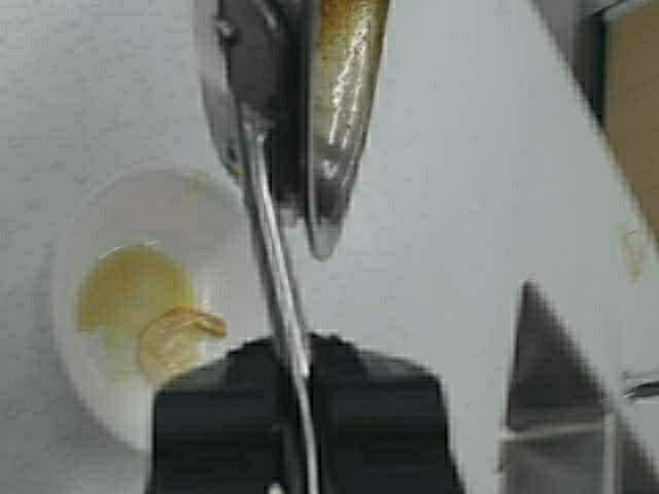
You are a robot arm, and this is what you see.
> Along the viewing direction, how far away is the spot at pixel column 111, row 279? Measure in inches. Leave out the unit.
14.9
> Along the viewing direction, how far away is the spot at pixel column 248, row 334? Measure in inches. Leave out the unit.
17.3
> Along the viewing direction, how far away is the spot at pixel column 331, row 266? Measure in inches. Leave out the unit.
20.8
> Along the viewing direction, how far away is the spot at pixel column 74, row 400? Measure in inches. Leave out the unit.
14.8
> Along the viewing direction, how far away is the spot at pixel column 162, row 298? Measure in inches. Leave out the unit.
16.0
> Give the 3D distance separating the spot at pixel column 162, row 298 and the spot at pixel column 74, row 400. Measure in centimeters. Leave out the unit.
7.4
